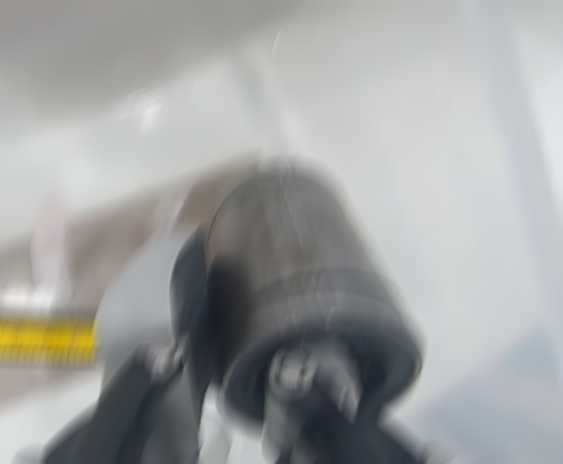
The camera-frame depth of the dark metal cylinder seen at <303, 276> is 10.2cm.
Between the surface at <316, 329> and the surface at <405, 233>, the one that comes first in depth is the surface at <316, 329>.
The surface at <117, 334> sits 9.9cm from the camera.
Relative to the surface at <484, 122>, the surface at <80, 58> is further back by 2.8cm.
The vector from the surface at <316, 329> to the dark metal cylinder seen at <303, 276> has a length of 1.4cm.
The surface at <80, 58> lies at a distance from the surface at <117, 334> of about 9.5cm.
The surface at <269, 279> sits 10.4cm from the camera.
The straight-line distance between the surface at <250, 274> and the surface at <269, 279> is 0.7cm.
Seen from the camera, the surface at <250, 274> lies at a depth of 10.9cm.
